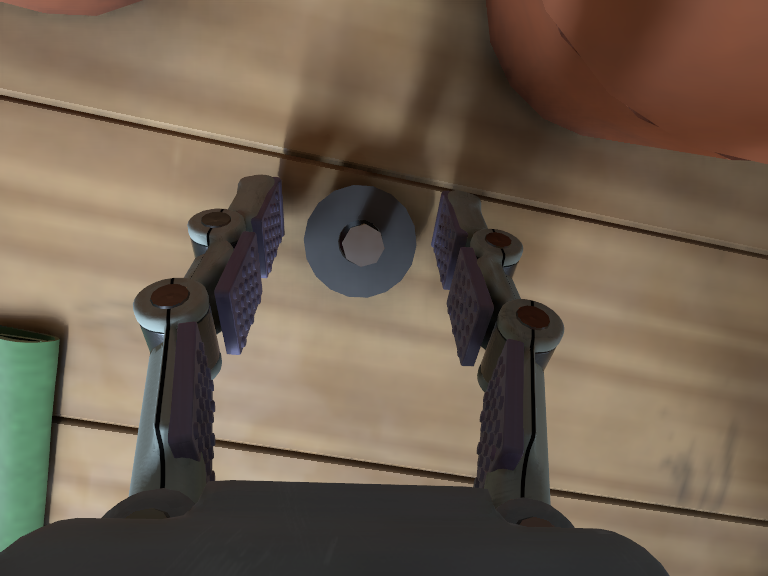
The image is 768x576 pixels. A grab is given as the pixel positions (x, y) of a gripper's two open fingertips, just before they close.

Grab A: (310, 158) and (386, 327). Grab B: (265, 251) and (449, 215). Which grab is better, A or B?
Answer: A

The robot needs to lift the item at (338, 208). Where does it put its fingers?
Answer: [[319, 162], [394, 317]]

